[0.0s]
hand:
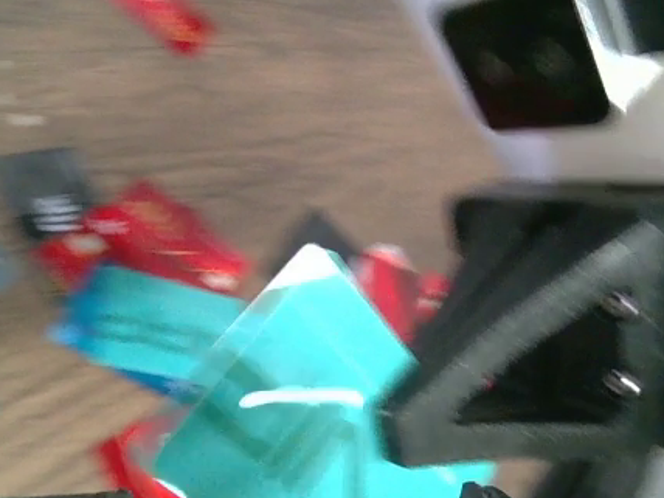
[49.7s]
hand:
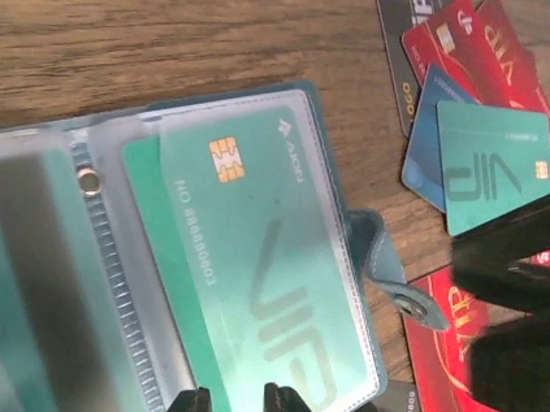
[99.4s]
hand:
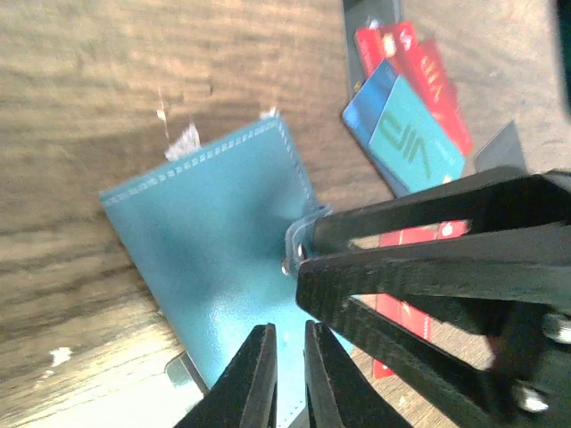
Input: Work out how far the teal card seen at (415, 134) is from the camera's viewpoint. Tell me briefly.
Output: Approximately 0.213 meters.
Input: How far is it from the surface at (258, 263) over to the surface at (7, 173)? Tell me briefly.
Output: About 0.083 meters apart.
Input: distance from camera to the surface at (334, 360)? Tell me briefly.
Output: Close to 0.070 meters.
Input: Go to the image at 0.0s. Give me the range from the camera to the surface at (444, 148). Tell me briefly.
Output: 0.624 meters, roughly.
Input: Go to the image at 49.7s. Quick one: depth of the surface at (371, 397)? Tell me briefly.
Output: About 0.158 meters from the camera.
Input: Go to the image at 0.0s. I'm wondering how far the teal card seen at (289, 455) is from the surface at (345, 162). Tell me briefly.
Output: About 0.401 meters apart.
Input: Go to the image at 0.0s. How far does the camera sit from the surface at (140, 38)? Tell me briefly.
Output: Close to 0.413 meters.
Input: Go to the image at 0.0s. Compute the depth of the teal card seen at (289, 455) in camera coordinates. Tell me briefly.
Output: About 0.118 meters.
